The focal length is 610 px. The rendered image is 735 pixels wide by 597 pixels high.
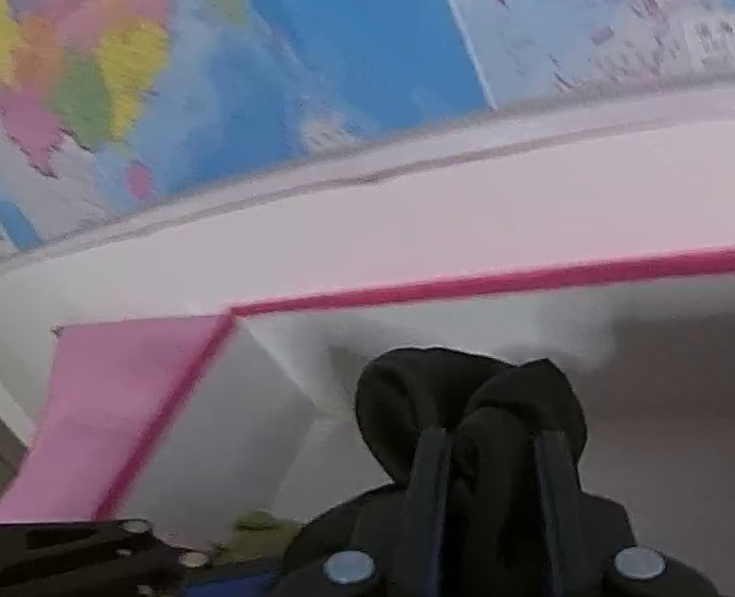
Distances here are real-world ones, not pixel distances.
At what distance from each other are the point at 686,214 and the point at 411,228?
142 mm

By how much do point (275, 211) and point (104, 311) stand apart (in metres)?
0.347

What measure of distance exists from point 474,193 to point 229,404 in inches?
6.97

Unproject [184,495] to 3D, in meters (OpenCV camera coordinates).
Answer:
(-0.101, 0.102, 0.301)

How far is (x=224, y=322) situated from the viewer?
0.337m

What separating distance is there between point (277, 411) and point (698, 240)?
0.253 metres

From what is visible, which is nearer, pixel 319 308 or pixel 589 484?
pixel 589 484

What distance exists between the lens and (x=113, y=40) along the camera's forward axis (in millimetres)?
334

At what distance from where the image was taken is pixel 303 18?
0.857 ft

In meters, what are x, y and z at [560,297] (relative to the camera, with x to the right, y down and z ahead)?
(0.074, 0.000, 0.225)

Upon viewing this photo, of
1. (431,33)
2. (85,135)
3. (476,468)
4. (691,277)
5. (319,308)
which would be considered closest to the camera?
(476,468)

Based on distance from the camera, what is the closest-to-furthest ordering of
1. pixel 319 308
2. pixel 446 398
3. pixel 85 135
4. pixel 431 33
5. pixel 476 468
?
pixel 476 468 → pixel 446 398 → pixel 431 33 → pixel 319 308 → pixel 85 135

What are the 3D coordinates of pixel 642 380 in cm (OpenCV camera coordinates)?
(11.5, 3.5, 23.5)

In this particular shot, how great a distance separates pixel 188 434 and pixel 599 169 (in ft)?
0.796

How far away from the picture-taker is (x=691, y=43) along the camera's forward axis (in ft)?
0.606

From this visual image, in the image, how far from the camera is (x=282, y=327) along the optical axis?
331mm

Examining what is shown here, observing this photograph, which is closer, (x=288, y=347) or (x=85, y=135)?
(x=288, y=347)

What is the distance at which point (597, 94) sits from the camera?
219 millimetres

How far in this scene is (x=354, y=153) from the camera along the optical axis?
303 millimetres

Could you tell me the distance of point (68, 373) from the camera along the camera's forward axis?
2.026 ft

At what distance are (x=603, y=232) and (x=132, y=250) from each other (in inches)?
15.21

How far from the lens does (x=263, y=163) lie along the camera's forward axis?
34.0 centimetres
